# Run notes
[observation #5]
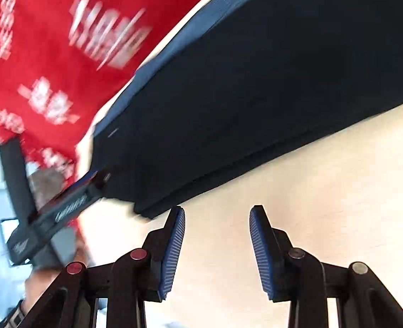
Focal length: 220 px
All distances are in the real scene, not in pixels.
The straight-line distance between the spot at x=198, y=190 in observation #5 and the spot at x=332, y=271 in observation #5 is 19 cm.
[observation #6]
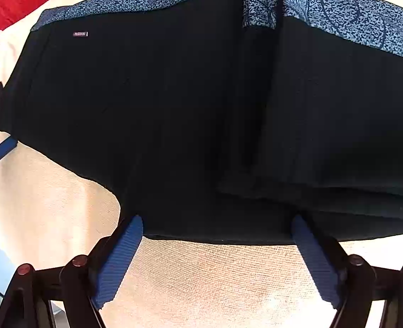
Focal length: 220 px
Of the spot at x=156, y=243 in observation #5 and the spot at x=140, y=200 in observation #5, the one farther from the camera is the spot at x=140, y=200 in observation #5.
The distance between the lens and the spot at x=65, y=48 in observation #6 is 19 cm.
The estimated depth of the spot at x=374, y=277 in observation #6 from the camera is 5 cm.
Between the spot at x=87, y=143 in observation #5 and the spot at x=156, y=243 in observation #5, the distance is 60 cm.
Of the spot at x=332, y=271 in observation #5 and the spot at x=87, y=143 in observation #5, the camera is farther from the spot at x=87, y=143 in observation #5.
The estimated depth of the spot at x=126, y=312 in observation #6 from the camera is 17 cm.
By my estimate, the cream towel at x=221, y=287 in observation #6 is 14 cm from the camera.
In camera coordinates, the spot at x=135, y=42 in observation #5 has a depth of 36 cm.
